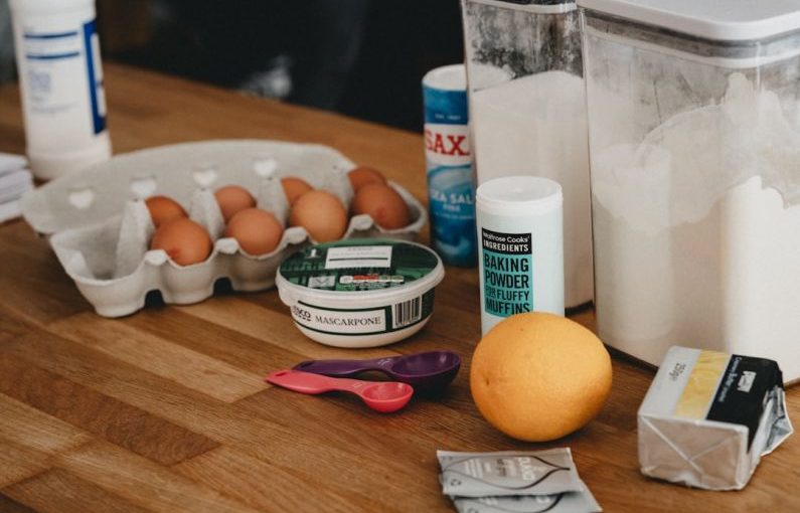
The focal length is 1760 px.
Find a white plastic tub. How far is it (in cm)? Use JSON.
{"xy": [360, 291], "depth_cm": 116.5}
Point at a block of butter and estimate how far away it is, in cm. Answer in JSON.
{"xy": [710, 418], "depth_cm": 97.3}
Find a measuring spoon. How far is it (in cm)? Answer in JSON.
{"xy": [396, 367], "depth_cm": 112.3}
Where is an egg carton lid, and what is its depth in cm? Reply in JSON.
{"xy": [169, 178], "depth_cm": 145.4}
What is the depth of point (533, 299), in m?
1.121
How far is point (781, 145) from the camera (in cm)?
103.3
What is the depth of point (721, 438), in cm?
97.2
